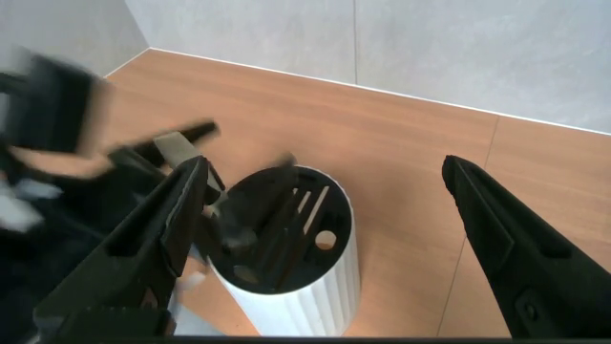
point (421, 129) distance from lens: 62.5 cm
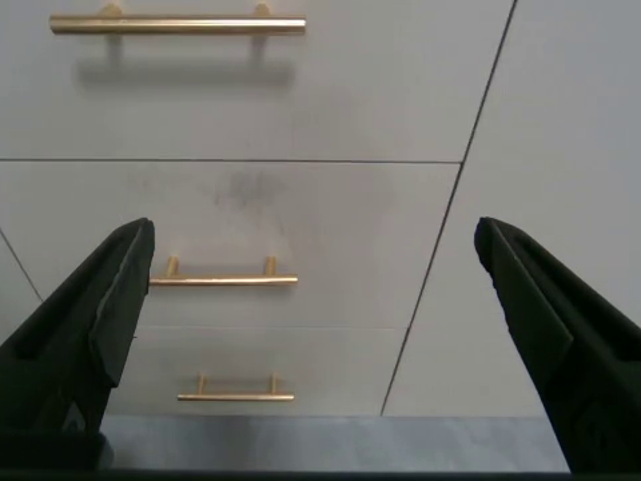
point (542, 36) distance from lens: 29.6 cm
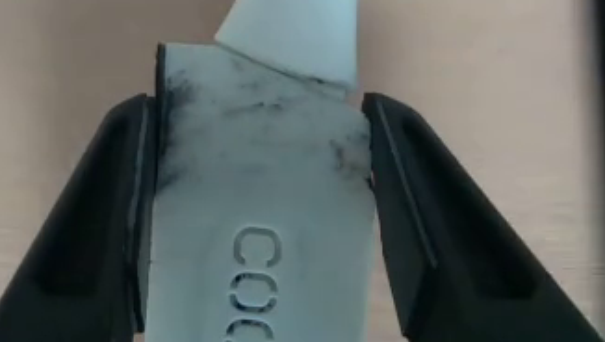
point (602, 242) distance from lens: 19.4 cm
